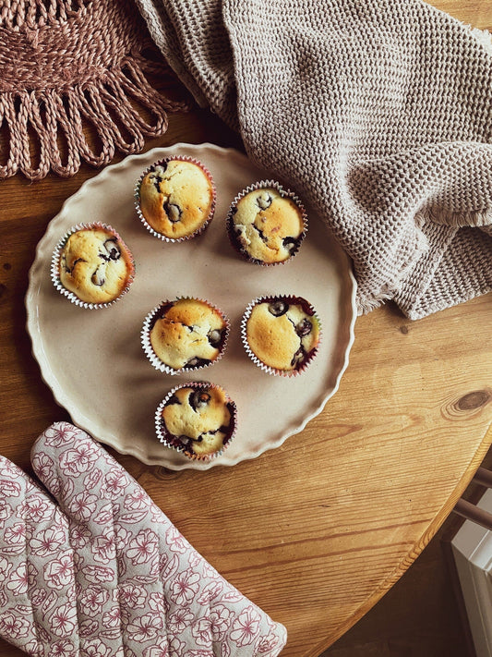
Question: How far is the muffin near (185, 334) from me, looking through this camera?
(1) 6.6 cm (2) 31.6 cm (3) 14.5 cm (4) 69.1 cm
Answer: 4

Question: In the actual world, the muffin near (185, 334) is how far from the beige scalloped plate near (170, 271)?
(1) 3.1 cm (2) 4.5 cm (3) 9.3 cm (4) 6.4 cm
Answer: 4

Question: Along the viewing direction, how far away is point (128, 252)?
(1) 107.5 cm (2) 71.3 cm (3) 162.0 cm
Answer: 2

Question: Depth reading at the paper muffin liner near (57, 265)?
(1) 32.6 cm (2) 70.3 cm
Answer: 2

Question: Work out how far the beige scalloped plate near (170, 271) is from the camera's viewpoint.
(1) 138.3 cm (2) 72.4 cm
Answer: 2

